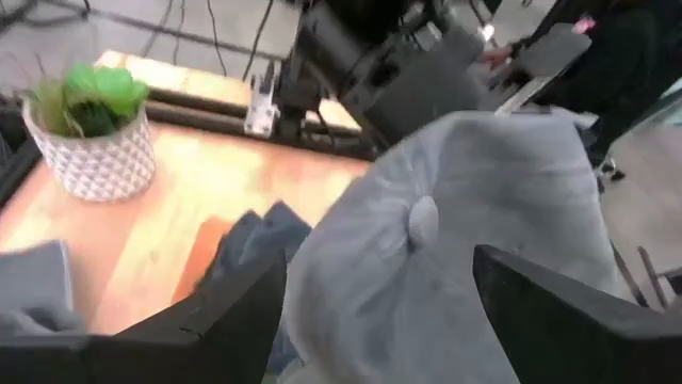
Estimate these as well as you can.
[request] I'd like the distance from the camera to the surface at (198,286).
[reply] 44.0 cm, roughly.
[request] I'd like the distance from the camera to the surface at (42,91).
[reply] 39.6 cm, roughly.
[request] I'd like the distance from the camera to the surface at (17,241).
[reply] 44.0 cm, roughly.
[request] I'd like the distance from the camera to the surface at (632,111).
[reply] 129.4 cm, roughly.
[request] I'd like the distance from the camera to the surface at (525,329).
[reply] 7.9 cm, roughly.
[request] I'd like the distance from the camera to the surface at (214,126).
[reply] 65.1 cm, roughly.
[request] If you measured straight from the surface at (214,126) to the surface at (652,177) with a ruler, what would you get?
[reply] Straight line: 362.9 cm.
